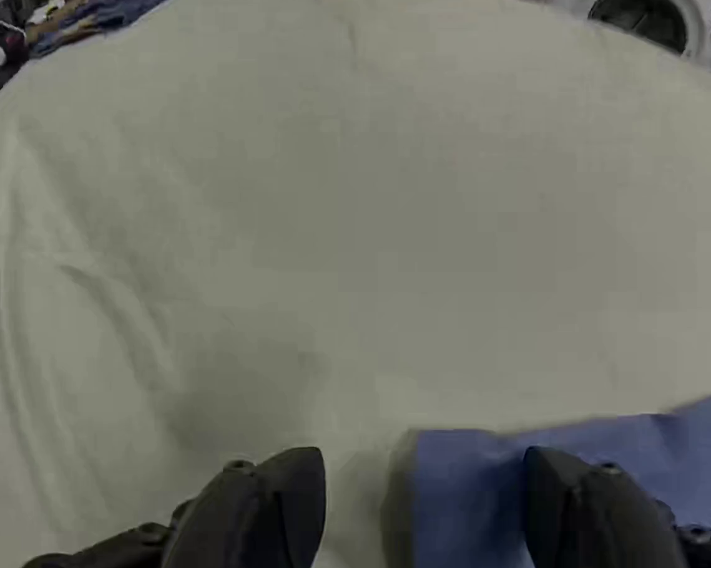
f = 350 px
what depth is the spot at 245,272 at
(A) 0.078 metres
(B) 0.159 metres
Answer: B
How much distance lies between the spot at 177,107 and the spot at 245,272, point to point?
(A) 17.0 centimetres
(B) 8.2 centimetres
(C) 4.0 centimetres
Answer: A
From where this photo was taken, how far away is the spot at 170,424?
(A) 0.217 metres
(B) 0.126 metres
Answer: B
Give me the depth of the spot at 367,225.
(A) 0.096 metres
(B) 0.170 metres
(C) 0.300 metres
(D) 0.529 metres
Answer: B
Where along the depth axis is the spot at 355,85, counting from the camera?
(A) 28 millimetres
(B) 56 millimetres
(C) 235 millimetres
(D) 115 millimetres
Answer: C
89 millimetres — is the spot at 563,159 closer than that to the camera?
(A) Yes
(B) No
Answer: B
